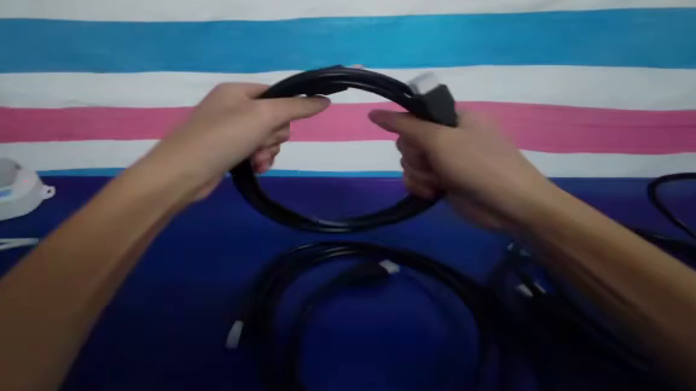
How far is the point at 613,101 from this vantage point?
0.430m

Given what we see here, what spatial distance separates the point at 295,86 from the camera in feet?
0.689

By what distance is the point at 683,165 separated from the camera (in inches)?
21.13

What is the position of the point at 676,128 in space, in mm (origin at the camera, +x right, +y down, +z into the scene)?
(350, -100, 459)

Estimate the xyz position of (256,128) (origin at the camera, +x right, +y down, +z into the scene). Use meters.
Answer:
(-0.046, -0.043, 0.184)

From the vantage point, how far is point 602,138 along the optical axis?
0.460 meters

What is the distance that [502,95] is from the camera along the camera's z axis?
0.424 metres

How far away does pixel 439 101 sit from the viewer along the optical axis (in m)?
0.212

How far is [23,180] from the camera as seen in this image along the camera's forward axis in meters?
0.360

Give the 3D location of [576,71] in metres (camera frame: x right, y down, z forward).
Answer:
(0.238, -0.171, 0.409)

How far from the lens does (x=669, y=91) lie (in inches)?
16.67

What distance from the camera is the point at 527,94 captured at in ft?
1.393
